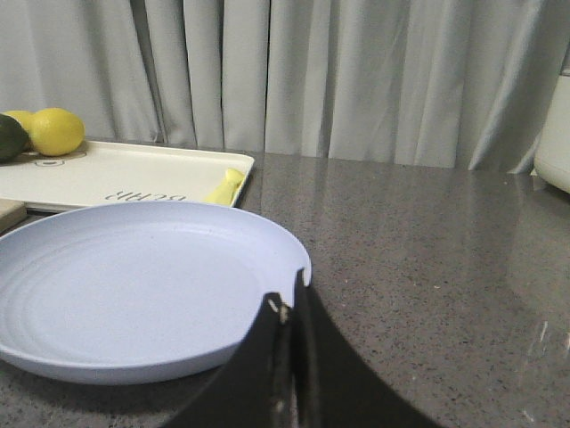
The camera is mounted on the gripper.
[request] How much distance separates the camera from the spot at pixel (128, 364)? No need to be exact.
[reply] The depth is 8 inches.
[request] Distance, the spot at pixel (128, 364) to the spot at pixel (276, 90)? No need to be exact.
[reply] Straight line: 24 inches.
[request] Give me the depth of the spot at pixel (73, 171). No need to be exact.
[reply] Roughly 23 inches from the viewpoint.
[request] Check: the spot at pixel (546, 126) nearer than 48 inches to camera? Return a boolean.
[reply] true
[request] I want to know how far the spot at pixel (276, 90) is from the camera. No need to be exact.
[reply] I'd estimate 29 inches.
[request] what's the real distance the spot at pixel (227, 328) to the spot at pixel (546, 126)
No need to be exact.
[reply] They're about 23 inches apart.
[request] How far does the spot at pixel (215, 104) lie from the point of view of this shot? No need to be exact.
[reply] I'd estimate 30 inches.
